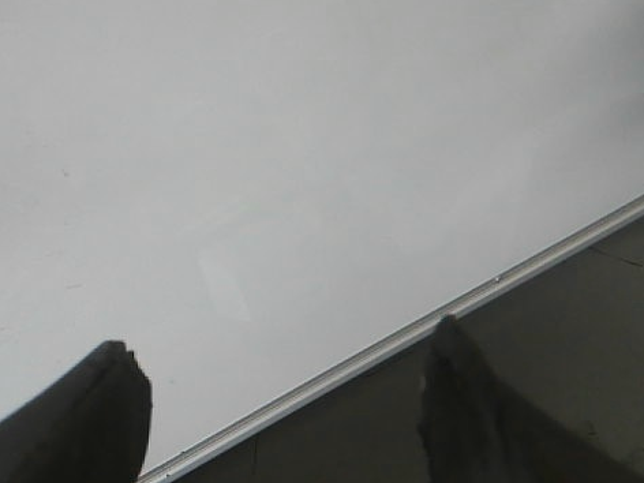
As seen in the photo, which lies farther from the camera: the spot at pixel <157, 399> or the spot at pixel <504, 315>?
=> spot at pixel <504, 315>
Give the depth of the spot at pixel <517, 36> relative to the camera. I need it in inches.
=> 16.9
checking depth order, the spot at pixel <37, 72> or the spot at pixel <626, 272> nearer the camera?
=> spot at pixel <37, 72>
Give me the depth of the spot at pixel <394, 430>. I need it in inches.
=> 46.1
